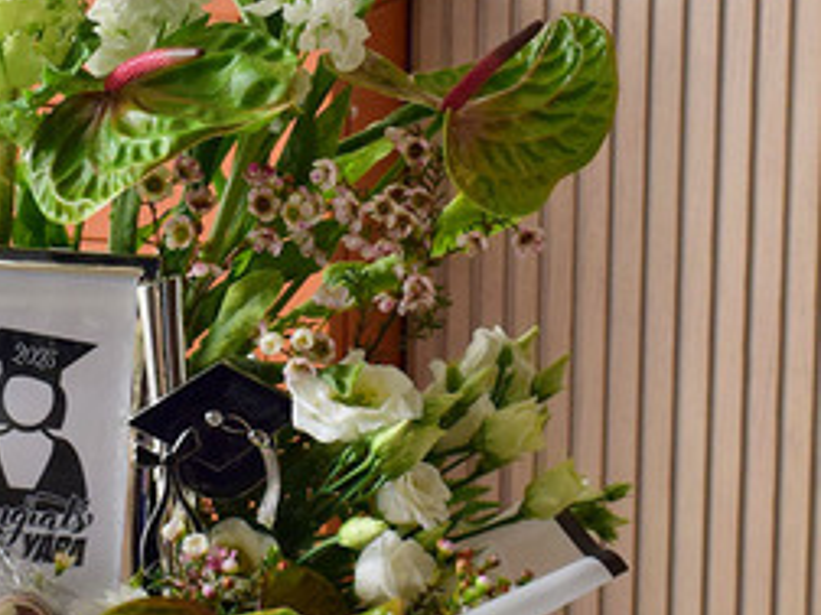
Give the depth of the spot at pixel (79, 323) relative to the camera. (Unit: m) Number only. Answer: 1.58
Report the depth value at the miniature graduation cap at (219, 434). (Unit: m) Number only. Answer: 1.52
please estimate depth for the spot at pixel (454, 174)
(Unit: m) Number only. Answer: 1.54
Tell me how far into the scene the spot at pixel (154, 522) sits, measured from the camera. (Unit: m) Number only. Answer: 1.56
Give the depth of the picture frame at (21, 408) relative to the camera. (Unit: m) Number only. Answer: 1.58
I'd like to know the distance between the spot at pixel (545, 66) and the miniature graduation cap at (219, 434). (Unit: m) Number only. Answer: 0.22
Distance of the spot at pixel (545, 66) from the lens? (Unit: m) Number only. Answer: 1.57
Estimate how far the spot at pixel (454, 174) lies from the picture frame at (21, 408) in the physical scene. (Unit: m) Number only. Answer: 0.22
